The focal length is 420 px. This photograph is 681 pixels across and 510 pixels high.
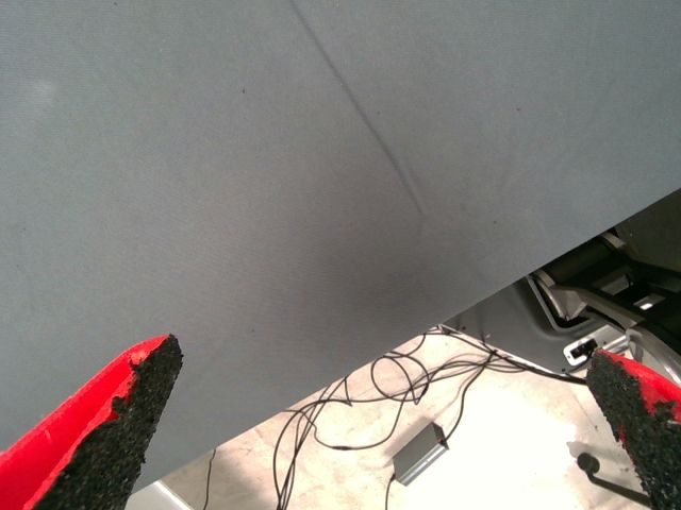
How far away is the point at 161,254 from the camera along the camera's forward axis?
238 millimetres

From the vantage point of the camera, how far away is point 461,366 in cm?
133.8

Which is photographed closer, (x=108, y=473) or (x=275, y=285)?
(x=108, y=473)

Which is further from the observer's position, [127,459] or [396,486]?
[396,486]

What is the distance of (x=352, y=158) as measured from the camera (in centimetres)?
22.3

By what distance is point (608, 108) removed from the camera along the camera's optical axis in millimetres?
219

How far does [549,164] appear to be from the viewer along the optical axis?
22.8cm

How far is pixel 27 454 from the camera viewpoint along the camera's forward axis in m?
0.061

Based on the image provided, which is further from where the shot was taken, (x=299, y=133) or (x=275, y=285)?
(x=275, y=285)

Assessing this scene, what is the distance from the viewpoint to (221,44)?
20.1 cm

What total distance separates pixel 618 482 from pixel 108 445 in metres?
1.997

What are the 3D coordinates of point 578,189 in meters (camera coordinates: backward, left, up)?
(-0.233, -0.131, 0.040)

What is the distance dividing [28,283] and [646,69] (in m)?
0.363

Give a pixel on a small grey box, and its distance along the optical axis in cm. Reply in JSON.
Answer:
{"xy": [419, 452], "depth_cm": 138.7}

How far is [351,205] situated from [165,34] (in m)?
0.125

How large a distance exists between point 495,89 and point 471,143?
0.095ft

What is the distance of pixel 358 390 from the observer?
136.3 centimetres

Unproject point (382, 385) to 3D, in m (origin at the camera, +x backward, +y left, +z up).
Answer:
(-1.358, -0.114, -0.413)
